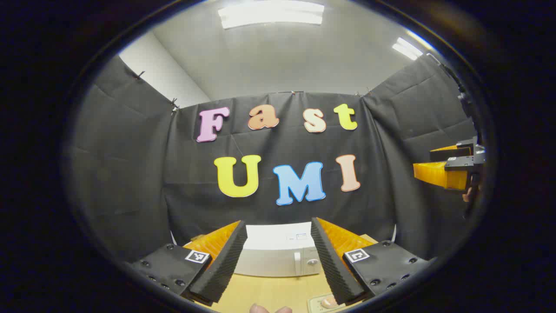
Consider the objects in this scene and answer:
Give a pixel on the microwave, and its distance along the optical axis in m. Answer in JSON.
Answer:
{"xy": [278, 254], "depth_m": 0.470}

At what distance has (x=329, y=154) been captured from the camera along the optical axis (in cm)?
108.6

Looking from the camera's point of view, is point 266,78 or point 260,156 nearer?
point 260,156

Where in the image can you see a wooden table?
[269, 293]

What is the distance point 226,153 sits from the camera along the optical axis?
1.07 m

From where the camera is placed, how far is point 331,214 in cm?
96.2

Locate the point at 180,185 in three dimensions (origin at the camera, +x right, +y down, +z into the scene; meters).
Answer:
(-0.810, 0.247, 0.921)

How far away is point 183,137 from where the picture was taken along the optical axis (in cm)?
106.2

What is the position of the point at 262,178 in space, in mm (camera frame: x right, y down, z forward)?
(-118, 161, 1020)

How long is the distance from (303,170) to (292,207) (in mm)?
328

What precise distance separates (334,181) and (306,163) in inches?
11.42

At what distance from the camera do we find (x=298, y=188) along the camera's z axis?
100.8cm

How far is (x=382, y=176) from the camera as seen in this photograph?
91.9 centimetres

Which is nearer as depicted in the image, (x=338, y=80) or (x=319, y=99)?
(x=319, y=99)

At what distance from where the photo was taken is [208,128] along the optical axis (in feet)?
3.68

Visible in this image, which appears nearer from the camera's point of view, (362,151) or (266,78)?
(362,151)

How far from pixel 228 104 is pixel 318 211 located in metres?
1.35

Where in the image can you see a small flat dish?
(325, 302)

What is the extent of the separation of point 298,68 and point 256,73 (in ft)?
2.87

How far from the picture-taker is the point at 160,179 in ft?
2.64
